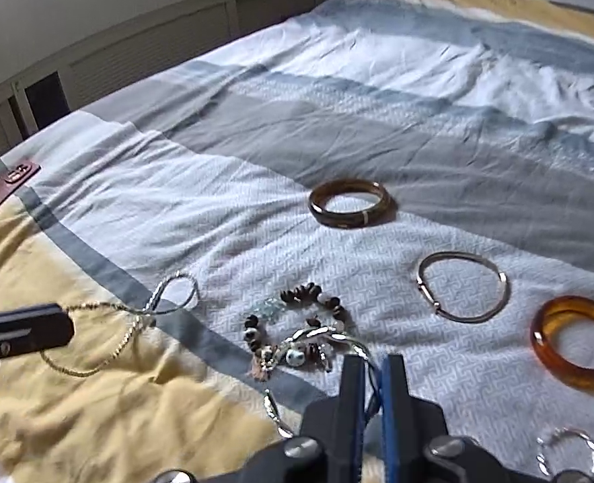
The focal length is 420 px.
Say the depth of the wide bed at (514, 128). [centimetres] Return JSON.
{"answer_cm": 45}
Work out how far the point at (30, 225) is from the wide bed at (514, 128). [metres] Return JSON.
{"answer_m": 0.61}
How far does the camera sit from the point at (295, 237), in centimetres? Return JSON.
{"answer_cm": 35}
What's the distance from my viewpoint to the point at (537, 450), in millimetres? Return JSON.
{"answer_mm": 180}
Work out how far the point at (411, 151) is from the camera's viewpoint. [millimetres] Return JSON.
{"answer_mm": 428}
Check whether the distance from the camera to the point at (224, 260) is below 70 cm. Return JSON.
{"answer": true}
